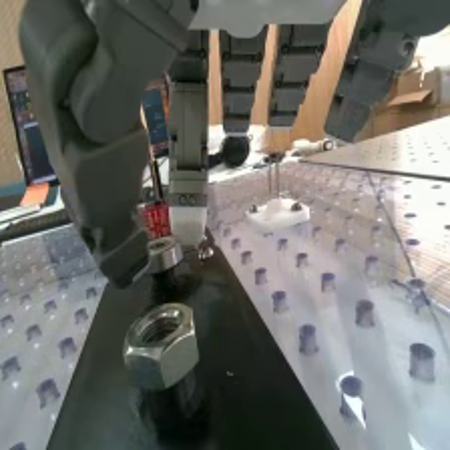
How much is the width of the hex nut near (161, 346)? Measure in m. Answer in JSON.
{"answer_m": 0.018}

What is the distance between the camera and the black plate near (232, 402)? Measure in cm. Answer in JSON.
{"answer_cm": 7.3}

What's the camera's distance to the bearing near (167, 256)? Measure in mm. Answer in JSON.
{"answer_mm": 134}

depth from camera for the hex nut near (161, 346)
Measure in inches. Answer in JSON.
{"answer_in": 2.7}

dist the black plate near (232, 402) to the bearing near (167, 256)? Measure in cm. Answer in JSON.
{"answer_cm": 7.2}

